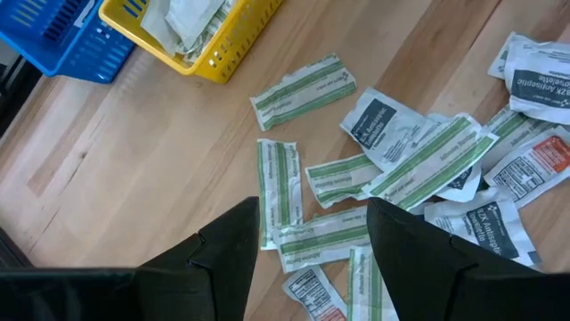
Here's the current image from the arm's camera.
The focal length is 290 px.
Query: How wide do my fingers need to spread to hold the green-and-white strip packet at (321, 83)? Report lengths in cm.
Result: 3.4 centimeters.
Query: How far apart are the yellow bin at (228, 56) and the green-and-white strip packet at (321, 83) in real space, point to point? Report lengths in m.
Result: 0.078 meters.
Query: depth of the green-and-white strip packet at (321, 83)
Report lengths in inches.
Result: 9.1 inches.
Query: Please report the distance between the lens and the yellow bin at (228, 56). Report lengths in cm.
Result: 23.0 centimeters.
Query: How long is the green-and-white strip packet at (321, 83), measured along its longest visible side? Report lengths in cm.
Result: 8.1 centimeters.
